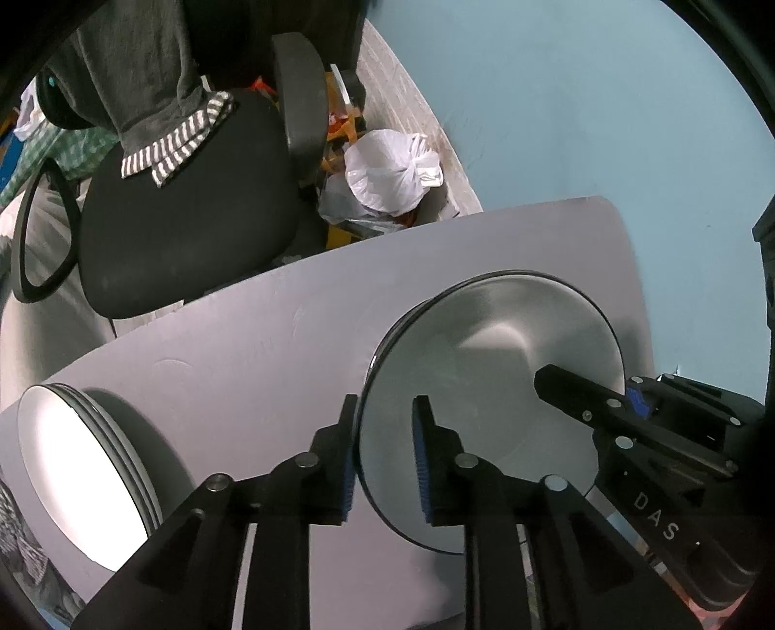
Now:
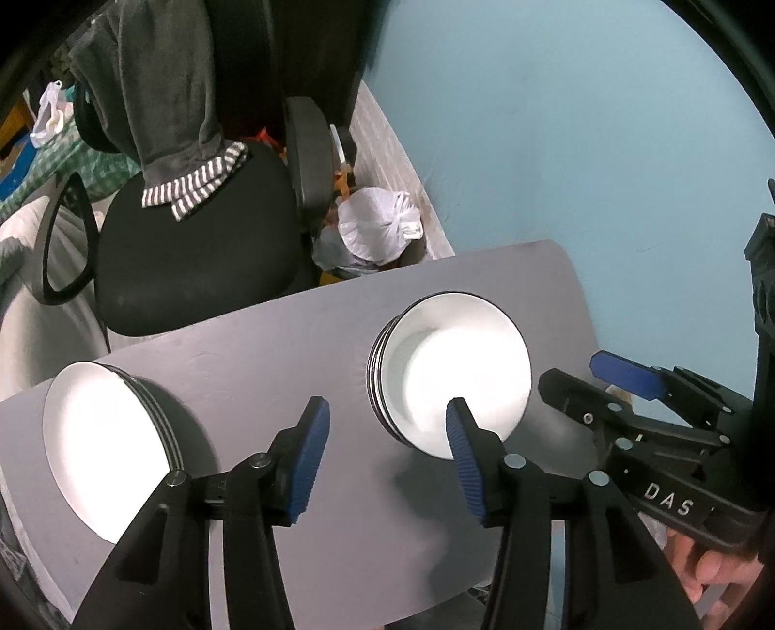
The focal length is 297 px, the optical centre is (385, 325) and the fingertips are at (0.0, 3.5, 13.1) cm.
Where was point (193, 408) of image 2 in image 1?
[158, 424]
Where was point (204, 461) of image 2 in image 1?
[176, 478]
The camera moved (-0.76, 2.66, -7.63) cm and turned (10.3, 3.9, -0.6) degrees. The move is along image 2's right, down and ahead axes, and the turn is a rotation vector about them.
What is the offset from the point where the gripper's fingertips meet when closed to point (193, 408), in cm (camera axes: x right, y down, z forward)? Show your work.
Same point in image 1: (158, 424)
Lens distortion: too large to triangulate
Depth ~ 21.3 cm
Right of the camera ~ -16.8 cm
Down from the camera ~ 7.3 cm
From the fingertips = (right, down, depth) - fingertips = (-16.8, 7.3, 21.3) - (0.0, 3.5, 13.1) = (-16.8, 3.8, 8.2) cm
Between the fingers? no
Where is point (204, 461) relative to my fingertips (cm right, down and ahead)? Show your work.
Same point in image 1: (176, 478)
Lens distortion: too large to triangulate
Depth ~ 20.6 cm
Right of the camera ~ -16.0 cm
Down from the camera ~ 12.0 cm
From the fingertips = (right, down, depth) - fingertips = (-16.0, 12.0, 20.6) - (0.0, 3.5, 13.1) = (-16.0, 8.5, 7.5) cm
Between the fingers? no
